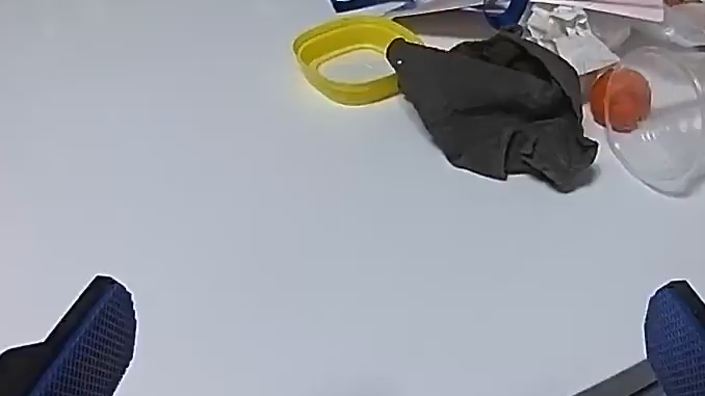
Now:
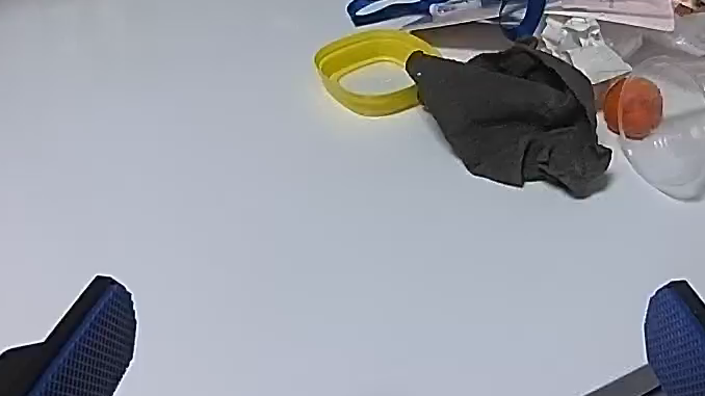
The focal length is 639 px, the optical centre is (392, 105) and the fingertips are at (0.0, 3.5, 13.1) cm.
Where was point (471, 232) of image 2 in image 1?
[452, 226]
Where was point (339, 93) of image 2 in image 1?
[318, 80]
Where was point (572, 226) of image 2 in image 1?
[556, 220]
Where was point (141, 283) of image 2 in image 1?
[136, 280]
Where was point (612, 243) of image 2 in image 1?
[598, 239]
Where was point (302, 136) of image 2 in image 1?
[281, 126]
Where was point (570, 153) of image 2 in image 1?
[555, 145]
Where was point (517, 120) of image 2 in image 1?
[501, 111]
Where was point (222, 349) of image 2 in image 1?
[203, 344]
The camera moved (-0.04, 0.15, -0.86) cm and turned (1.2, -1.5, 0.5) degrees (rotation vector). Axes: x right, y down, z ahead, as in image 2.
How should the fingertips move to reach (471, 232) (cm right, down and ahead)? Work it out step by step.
Same point in image 1: (452, 226)
Lens distortion: small
With the camera's turn undone = (452, 226) rotated by (-1.2, 1.5, -0.5) degrees = (470, 240)
Shift in y = 240 − 232 = 8 px, too small to triangulate
Estimated depth ≈ 29.7 cm
Right of the camera ≈ 3.8 cm
Down from the camera ≈ 6.0 cm
From the fingertips = (right, down, depth) − fingertips = (3.8, 6.0, 29.7) − (0.0, 3.5, 13.1) = (3.8, 2.5, 16.6) cm
If I closed now, would that point be between the fingertips? no
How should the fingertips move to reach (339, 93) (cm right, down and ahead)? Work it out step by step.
Same point in image 1: (318, 80)
Lens distortion: small
With the camera's turn undone = (318, 80) rotated by (-1.2, 1.5, -0.5) degrees = (335, 94)
Shift in x = 335 − 339 = -4 px, too small to triangulate
Estimated depth ≈ 37.9 cm
Right of the camera = (x − centre x) × depth / focal length = (339 − 392) × 37.9 / 639 = -3.1 cm
Down from the camera = (y − centre y) × depth / focal length = (93 − 105) × 37.9 / 639 = -0.7 cm
From the fingertips = (right, down, depth) − fingertips = (-3.1, -0.7, 37.9) − (0.0, 3.5, 13.1) = (-3.1, -4.2, 24.8) cm
If I closed now, would that point be between the fingertips? no
